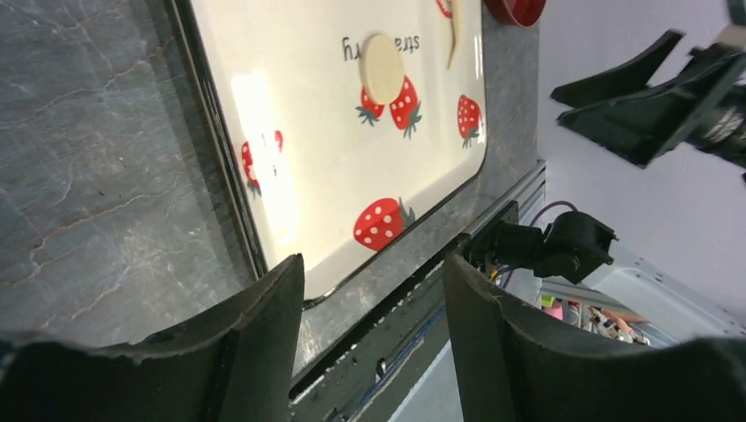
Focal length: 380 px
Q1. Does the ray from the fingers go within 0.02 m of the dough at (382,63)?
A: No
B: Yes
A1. A

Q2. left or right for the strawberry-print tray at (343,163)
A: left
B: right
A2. A

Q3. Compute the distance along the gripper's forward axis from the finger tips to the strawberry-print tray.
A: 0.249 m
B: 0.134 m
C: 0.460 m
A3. B

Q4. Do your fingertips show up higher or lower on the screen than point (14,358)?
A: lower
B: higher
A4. B

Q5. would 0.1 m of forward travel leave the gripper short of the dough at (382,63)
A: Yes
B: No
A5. A

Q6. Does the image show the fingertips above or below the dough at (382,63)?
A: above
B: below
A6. B

